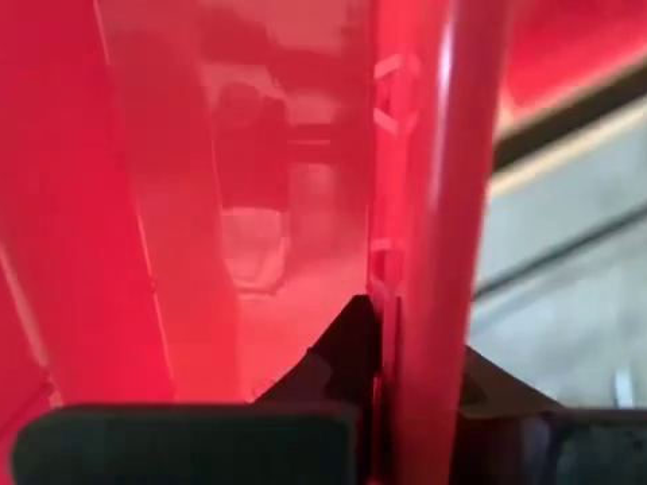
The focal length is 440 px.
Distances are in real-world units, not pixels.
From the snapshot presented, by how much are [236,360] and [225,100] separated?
91 mm

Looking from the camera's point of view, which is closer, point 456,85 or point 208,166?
point 456,85

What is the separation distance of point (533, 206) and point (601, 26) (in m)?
0.166

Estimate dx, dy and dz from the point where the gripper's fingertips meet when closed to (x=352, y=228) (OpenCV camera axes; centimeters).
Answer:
(-0.5, -2.2, 3.2)

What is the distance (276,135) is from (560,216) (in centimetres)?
32.7

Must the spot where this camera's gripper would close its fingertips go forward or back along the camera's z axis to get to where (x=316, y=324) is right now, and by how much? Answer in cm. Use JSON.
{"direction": "forward", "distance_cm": 4.6}

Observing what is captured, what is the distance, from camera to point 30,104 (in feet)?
0.389

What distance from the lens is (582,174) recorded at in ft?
1.168

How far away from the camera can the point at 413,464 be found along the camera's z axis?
0.059m

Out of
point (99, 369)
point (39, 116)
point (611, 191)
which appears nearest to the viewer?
point (39, 116)

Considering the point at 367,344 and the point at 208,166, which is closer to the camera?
the point at 367,344

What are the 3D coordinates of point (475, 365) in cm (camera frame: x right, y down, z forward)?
(2.4, 2.0, 6.9)

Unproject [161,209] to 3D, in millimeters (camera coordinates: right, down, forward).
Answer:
(-54, -11, 149)

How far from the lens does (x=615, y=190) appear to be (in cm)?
37.1

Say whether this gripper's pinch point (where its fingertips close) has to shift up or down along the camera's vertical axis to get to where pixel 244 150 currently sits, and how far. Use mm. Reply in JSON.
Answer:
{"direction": "up", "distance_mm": 46}

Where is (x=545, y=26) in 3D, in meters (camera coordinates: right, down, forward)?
(0.119, -0.116, 0.228)

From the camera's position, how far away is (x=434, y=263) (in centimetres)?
4.9

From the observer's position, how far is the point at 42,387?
0.125 meters

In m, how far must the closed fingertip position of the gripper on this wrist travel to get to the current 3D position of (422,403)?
0.054

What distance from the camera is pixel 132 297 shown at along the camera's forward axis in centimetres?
15.3

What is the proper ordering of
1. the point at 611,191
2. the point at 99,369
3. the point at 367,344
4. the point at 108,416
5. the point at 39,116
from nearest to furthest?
the point at 108,416 < the point at 367,344 < the point at 39,116 < the point at 99,369 < the point at 611,191

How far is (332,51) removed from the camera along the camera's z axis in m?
0.122

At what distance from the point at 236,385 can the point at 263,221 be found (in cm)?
6.6

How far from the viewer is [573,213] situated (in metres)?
0.376

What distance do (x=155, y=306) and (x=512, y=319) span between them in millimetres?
368

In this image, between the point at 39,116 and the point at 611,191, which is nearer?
the point at 39,116

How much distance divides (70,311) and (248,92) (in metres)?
0.084
